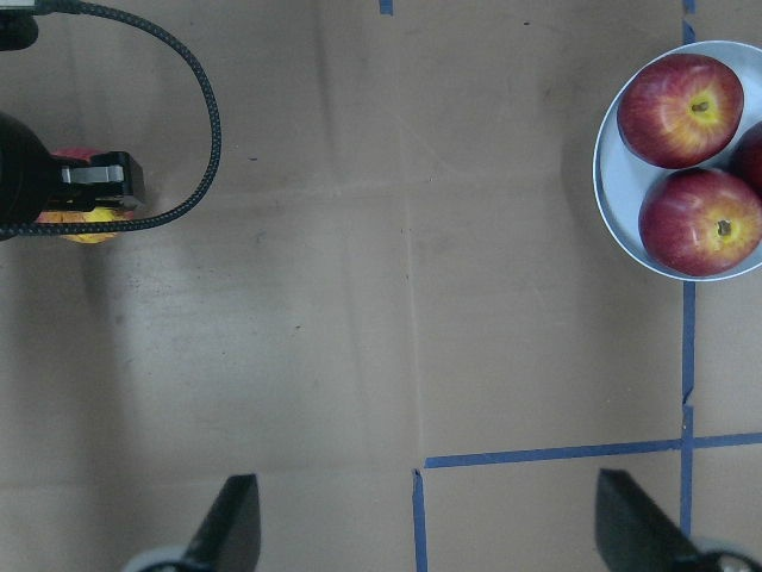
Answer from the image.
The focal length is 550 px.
whats the distance gripper tips -> the darker apple @ (679, 116)
Give it in m.
=> 0.329 m, roughly.
